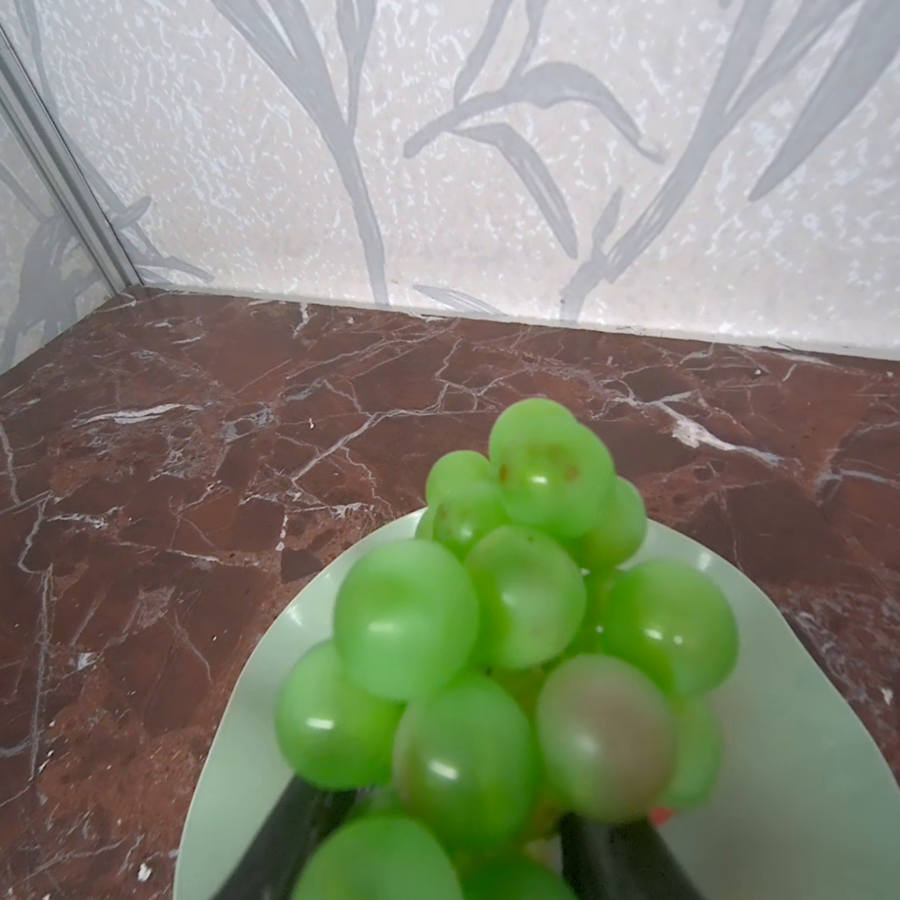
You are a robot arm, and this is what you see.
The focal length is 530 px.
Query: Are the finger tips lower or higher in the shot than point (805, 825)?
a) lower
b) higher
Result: b)
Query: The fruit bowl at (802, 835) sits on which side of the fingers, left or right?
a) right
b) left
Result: a)
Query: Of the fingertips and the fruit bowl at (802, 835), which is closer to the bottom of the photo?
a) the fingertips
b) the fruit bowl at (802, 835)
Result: b)
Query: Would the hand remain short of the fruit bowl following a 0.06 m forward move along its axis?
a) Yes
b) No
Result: b)
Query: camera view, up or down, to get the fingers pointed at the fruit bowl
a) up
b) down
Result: b)
